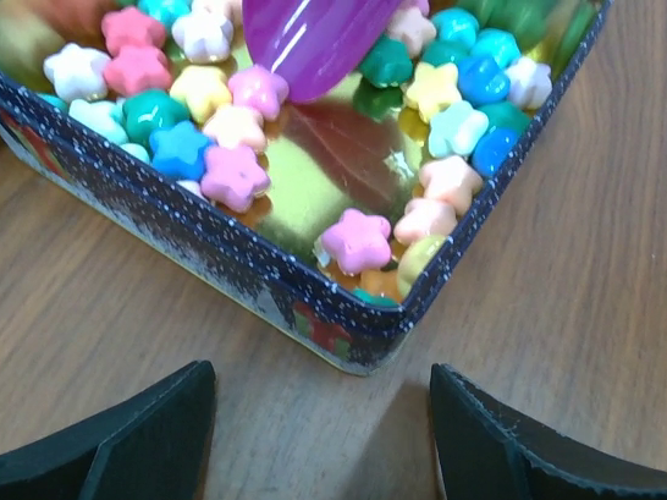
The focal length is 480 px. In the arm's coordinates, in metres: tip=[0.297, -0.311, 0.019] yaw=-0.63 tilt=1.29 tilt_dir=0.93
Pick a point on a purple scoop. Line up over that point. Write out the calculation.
Purple scoop: pixel (309, 42)
Where the gripper would land: (322, 383)
Offset right in the image ≈ -0.008 m
Offset up in the image ≈ 0.126 m
Image right, in the arm's axes = (cos(yaw), sin(yaw)) = (cos(-0.63), sin(-0.63)) = (0.808, -0.589)
Image up, in the arm's axes = (-sin(yaw), cos(yaw)) = (0.589, 0.808)
Move = offset right · image right + offset up · image up = -0.008 · (0.808, -0.589) + 0.126 · (0.589, 0.808) = (0.068, 0.107) m
Goal = tip + move = (0.297, -0.311) + (0.068, 0.107) = (0.365, -0.204) m
Length of the move = √(0.068² + 0.107²) = 0.127 m
Lined up before moving (within 0.02 m)? 0.127 ≥ 0.02, so no
